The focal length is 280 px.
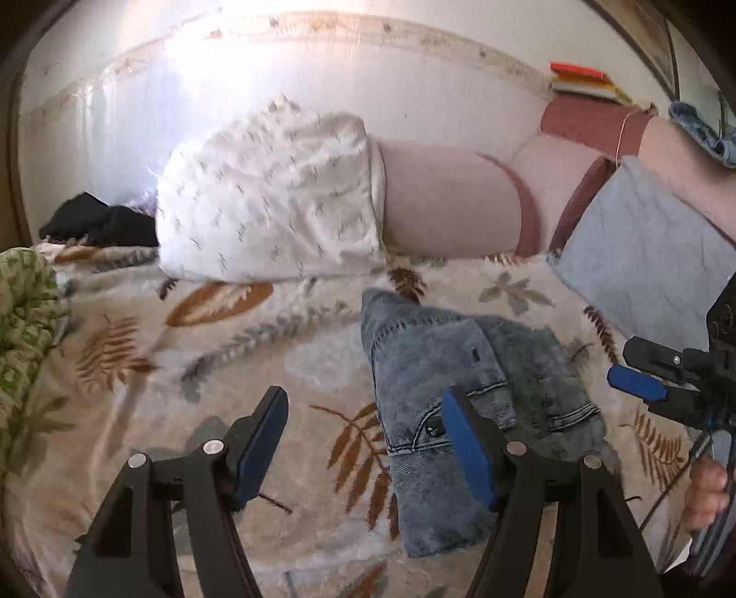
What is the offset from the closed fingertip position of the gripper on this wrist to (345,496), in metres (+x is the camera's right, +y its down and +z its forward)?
(-0.013, 0.104, 0.055)

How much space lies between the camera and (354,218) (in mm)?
410

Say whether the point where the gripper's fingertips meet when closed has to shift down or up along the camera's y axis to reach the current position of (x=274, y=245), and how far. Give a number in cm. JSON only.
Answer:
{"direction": "up", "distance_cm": 13.4}

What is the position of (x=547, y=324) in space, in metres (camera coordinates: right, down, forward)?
(0.292, 0.014, 0.381)

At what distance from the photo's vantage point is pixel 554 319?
1.303ft

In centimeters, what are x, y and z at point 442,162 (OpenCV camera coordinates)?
(16.8, -32.5, 51.7)

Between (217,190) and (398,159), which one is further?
(398,159)

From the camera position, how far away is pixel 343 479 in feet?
0.647

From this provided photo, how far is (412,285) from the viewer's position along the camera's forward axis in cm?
42.3

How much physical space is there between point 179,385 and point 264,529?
0.169 metres

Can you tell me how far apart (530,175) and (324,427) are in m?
0.830

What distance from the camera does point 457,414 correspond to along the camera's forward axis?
3.80 inches

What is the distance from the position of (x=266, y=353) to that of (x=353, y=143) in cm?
38.1

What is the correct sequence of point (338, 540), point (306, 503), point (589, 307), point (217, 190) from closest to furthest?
point (338, 540)
point (306, 503)
point (217, 190)
point (589, 307)

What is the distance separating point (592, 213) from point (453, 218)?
0.359m

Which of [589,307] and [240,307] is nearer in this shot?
[240,307]

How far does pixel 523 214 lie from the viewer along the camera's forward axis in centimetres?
55.5

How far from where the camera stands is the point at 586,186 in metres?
0.488

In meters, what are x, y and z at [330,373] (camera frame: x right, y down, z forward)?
(-0.033, 0.059, 0.284)

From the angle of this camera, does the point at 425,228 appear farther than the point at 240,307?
Yes

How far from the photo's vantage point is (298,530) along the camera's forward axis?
156 mm

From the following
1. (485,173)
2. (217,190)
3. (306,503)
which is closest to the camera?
(306,503)

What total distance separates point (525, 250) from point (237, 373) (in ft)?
2.118

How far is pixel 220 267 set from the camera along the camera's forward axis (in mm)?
365

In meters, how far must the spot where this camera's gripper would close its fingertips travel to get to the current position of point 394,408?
0.073

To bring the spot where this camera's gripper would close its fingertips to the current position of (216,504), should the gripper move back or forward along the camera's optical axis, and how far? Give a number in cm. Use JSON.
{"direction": "back", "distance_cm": 8.2}

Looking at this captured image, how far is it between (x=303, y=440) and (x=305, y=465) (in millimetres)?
24
